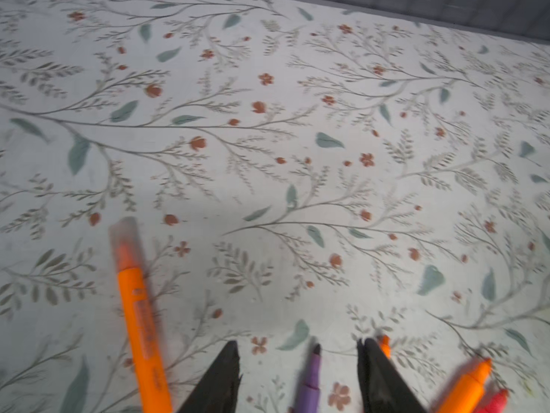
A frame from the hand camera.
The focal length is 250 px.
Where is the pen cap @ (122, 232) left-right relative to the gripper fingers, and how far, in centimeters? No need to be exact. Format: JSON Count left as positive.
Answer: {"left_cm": 14}
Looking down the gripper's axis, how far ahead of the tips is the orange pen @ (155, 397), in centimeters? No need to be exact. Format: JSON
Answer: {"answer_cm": 3}
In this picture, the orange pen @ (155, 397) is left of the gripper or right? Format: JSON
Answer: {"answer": "left"}
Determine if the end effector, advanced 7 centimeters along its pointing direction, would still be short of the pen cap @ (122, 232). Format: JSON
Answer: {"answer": true}
